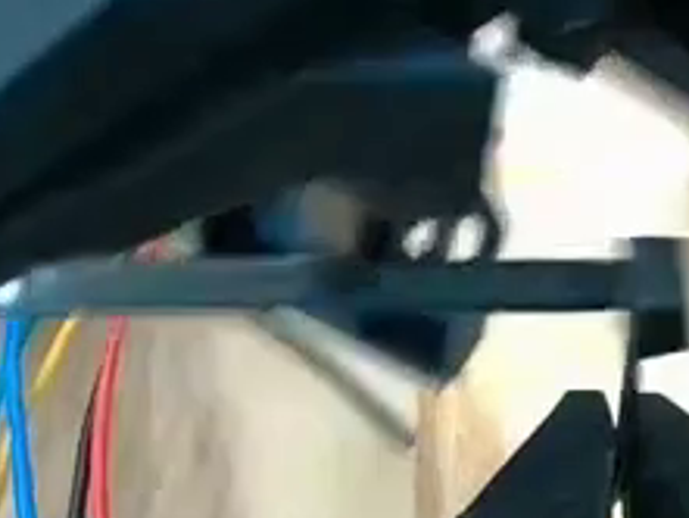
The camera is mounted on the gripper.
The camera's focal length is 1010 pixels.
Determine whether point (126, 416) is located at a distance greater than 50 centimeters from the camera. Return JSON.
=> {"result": false}
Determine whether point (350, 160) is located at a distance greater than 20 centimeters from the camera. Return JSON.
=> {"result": false}
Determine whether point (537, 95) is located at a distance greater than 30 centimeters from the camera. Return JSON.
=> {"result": true}
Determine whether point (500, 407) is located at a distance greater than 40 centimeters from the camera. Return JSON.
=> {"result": false}
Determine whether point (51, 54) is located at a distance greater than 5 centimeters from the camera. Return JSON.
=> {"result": true}
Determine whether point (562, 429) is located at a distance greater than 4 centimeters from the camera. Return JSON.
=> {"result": true}
